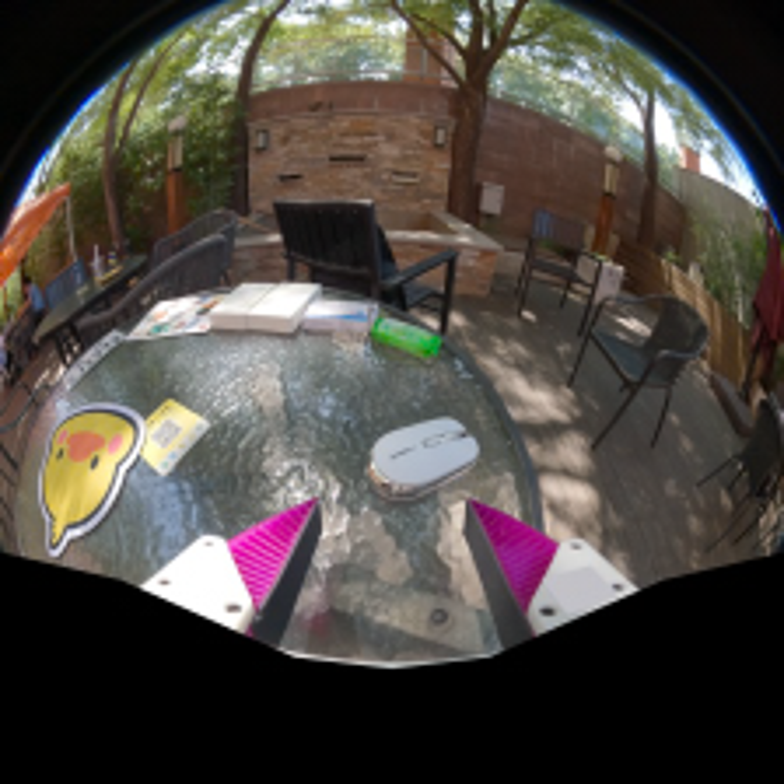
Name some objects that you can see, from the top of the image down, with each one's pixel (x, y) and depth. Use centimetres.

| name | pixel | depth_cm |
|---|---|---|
| white box | [491, 194] | 342.1 |
| black metal chair | [225, 222] | 166.8 |
| black metal chair | [341, 243] | 85.2 |
| black metal chair | [197, 267] | 71.0 |
| black metal chair | [551, 267] | 195.4 |
| white box | [281, 309] | 41.3 |
| white box | [232, 313] | 40.6 |
| white box | [323, 316] | 42.2 |
| yellow card | [173, 428] | 26.7 |
| white computer mouse | [414, 460] | 24.3 |

